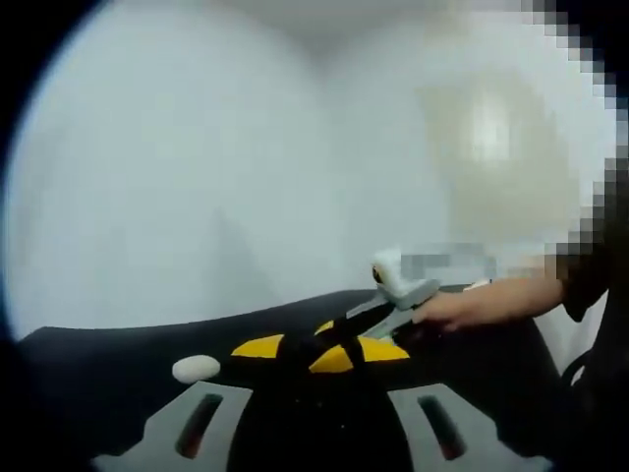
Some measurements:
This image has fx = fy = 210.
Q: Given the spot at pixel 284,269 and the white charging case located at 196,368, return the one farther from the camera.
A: spot at pixel 284,269
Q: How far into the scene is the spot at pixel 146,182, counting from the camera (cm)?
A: 37.7
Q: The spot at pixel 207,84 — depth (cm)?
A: 48.1
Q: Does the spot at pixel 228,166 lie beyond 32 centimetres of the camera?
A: yes
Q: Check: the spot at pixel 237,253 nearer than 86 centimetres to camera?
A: yes
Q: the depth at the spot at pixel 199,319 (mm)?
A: 463
